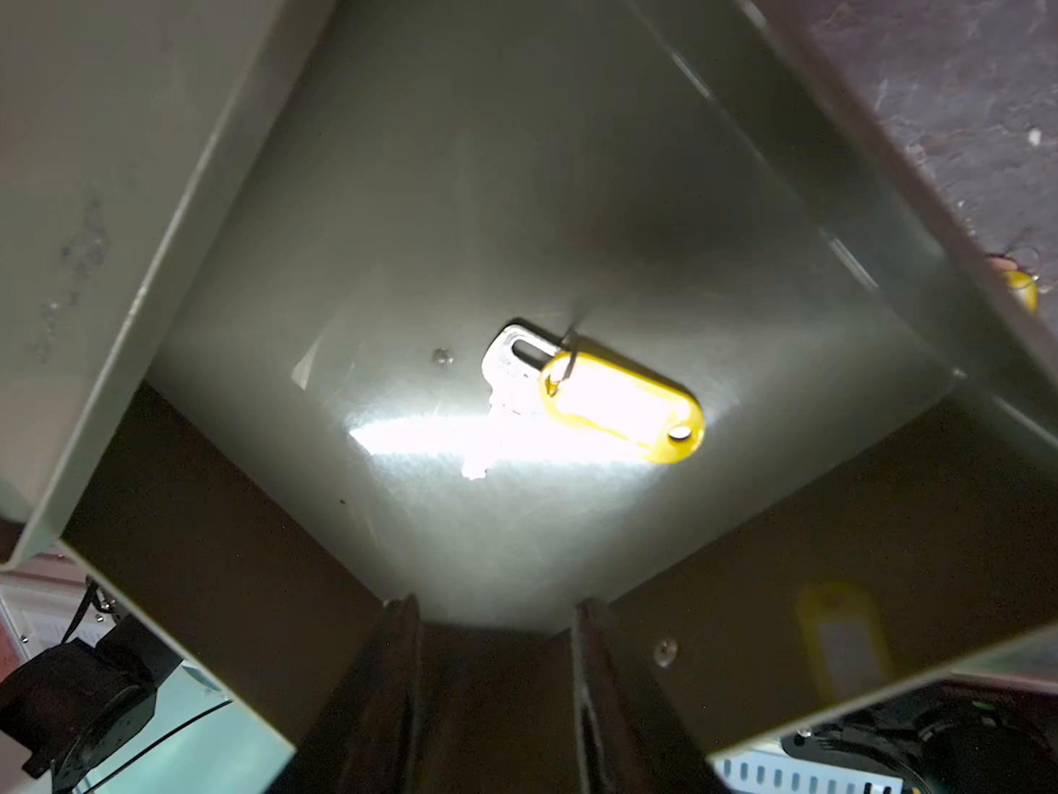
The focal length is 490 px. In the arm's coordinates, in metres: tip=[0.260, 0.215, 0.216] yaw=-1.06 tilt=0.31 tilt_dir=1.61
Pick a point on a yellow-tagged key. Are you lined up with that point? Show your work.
Yellow-tagged key: at (596, 394)
Where the gripper would land: (549, 456)
Error right in the picture ≈ 0.013 m
Error up in the picture ≈ 0.024 m
Picture right, in the arm's axes = (cos(yaw), sin(yaw)) = (cos(-1.06), sin(-1.06)) = (0.489, -0.872)
Picture up, in the arm's axes = (-sin(yaw), cos(yaw)) = (0.872, 0.489)
Move = error right × picture right + error up × picture up = 0.013 × (0.489, -0.872) + 0.024 × (0.872, 0.489) = (0.027, 0.000) m
Target = tip + move = (0.260, 0.215) + (0.027, 0.000) = (0.287, 0.215) m
Distance to move = √(0.027² + 0.000²) = 0.027 m
Lined up (within 0.02 m)? 0.027 ≥ 0.02, so no
